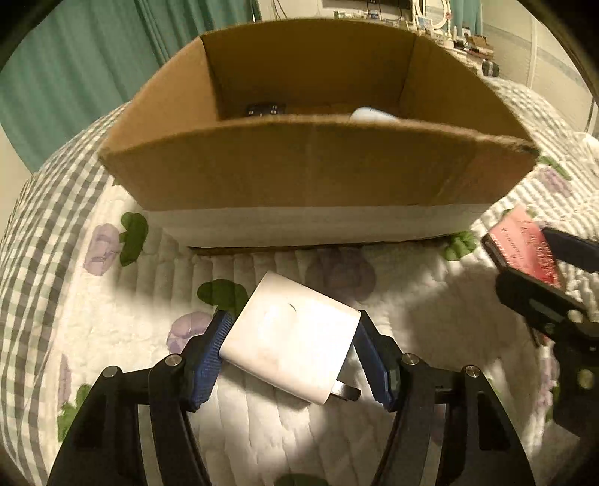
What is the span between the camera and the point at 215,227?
4.44 inches

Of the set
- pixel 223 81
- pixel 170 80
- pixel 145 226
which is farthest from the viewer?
pixel 223 81

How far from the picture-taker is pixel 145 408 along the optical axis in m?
0.090

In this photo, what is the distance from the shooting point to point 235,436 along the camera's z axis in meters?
0.089

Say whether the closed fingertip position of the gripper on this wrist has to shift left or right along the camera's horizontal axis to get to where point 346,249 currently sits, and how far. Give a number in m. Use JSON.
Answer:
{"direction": "right", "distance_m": 0.038}

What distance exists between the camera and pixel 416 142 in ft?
0.202

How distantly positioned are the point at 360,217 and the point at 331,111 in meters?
0.171

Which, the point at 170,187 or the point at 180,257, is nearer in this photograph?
the point at 170,187

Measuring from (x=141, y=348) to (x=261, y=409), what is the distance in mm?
82

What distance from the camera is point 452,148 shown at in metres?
0.061

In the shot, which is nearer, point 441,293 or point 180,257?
point 441,293

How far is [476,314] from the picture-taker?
11.4 cm

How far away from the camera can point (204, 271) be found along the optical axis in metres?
0.151

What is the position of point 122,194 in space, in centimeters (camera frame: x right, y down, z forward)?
(-15.4, -5.6, 16.4)

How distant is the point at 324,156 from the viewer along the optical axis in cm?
7.0

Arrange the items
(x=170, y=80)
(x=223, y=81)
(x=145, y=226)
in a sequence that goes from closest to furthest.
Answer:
(x=170, y=80) → (x=145, y=226) → (x=223, y=81)

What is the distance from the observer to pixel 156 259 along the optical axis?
0.149 meters

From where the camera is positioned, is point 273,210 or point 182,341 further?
point 182,341

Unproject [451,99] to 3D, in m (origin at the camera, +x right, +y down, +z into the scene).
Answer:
(0.132, -0.129, 0.121)

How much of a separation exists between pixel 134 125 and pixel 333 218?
111mm

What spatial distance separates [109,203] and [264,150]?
0.585 ft

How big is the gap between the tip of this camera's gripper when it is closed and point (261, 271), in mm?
37

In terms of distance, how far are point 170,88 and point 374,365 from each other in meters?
0.194

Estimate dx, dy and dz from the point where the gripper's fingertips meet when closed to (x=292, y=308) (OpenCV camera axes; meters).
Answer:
(0.001, -0.011, -0.028)

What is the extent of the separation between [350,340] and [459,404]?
0.057 metres

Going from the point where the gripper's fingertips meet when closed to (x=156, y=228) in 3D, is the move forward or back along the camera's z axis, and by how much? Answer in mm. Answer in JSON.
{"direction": "forward", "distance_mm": 29}

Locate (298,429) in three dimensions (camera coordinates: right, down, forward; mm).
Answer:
(4, 87, 92)
